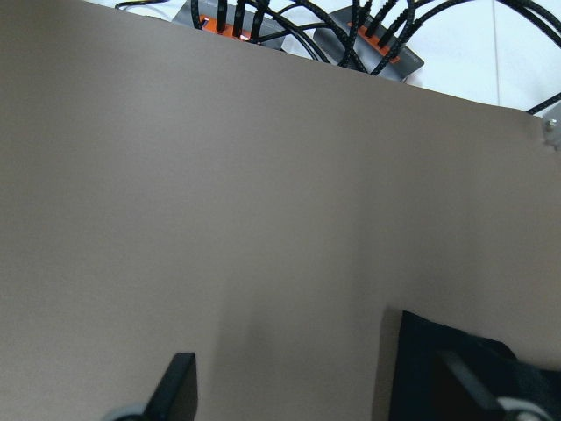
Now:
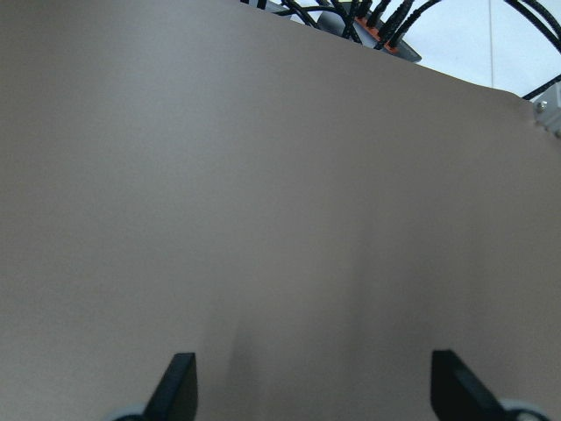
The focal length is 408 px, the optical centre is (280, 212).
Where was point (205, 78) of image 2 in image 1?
[205, 130]
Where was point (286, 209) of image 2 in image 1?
[295, 265]
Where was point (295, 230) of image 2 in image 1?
[306, 287]
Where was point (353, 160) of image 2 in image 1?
[359, 204]
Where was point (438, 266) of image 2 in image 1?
[448, 308]
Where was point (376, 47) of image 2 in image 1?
[377, 65]
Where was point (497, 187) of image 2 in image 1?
[505, 215]
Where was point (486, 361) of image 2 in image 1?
hidden
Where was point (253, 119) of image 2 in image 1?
[257, 171]
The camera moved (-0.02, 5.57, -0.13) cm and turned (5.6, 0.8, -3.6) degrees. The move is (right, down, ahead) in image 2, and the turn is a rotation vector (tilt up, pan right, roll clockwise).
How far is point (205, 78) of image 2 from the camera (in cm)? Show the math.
In image 1: (205, 130)
Lens distortion: small
With the camera's turn undone = (205, 130) rotated by (-5.6, -0.8, 3.6) degrees = (204, 166)
Shift in y = 166 - 78 = 88 px
Pixels from centre = 166 - 212 = -46 px
Depth = (focal length * move down - pixels from centre * move ahead) / shift = (408 * 5.57 - (-46) * (-0.13)) / 88 = (2272.56 - 5.98) / 88 = 2266.58 / 88 = 25.8 cm
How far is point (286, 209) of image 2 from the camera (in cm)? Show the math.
In image 1: (295, 265)
Lens distortion: small
With the camera's turn undone = (295, 265) rotated by (-5.6, -0.8, 3.6) degrees = (285, 307)
Shift in y = 307 - 209 = 98 px
Pixels from centre = 307 - 212 = 95 px
Depth = (focal length * move down - pixels from centre * move ahead) / shift = (408 * 5.57 - 95 * (-0.13)) / 98 = (2272.56 - (-12.35)) / 98 = 2284.91 / 98 = 23.3 cm
